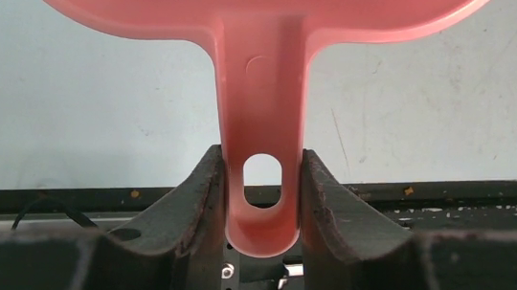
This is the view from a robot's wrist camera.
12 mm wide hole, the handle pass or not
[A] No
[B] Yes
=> A
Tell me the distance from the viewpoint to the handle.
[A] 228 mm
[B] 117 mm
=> B
